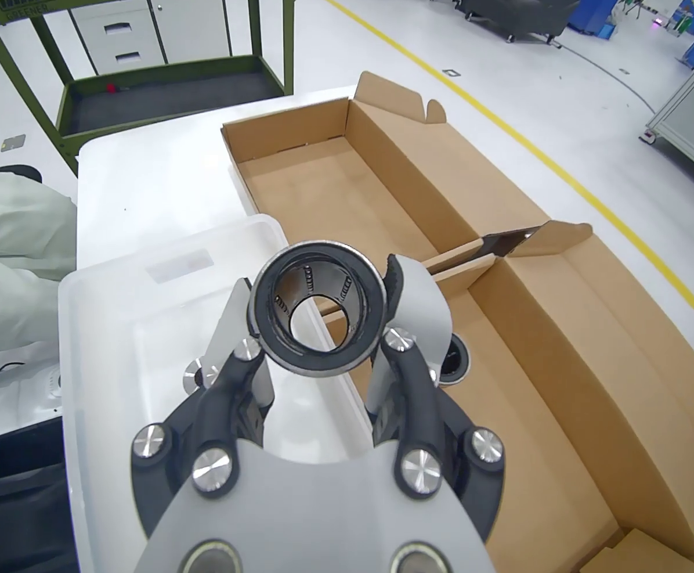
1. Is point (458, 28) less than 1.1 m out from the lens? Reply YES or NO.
NO
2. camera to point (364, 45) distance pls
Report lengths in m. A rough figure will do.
About 2.08 m.
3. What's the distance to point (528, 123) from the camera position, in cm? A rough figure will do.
176 cm or so.
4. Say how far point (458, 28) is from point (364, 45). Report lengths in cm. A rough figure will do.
About 130 cm apart.
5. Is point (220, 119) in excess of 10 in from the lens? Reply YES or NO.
YES
